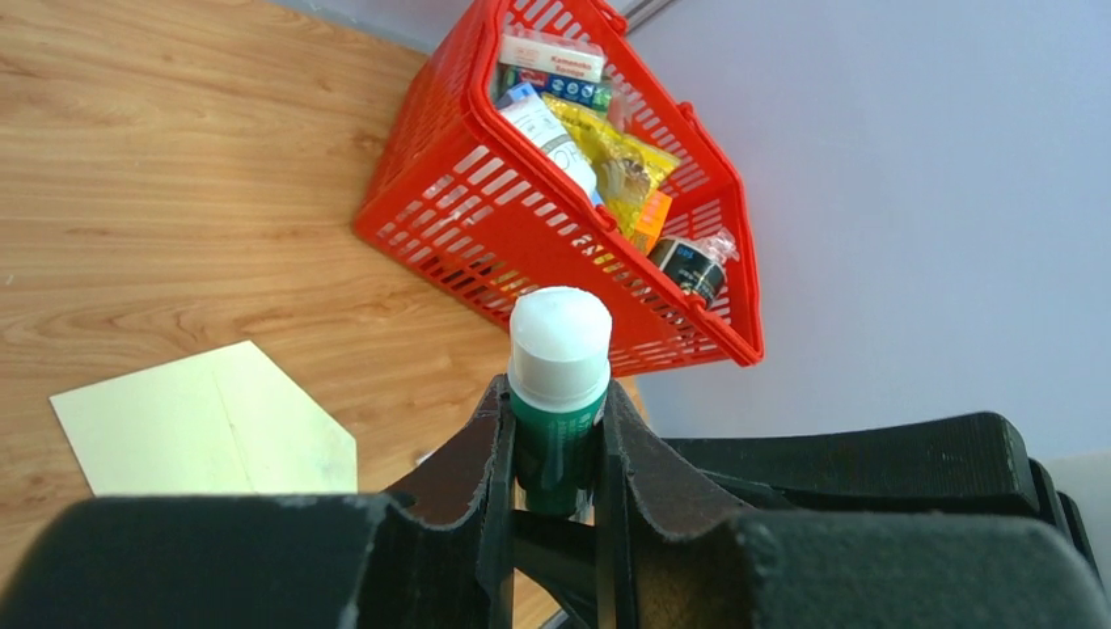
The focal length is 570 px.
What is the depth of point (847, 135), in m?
0.73
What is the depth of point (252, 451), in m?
0.43
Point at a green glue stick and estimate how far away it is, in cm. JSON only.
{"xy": [561, 321], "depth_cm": 9.5}
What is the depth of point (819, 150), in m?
0.75
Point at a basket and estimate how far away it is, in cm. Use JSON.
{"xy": [476, 212], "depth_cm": 50.7}
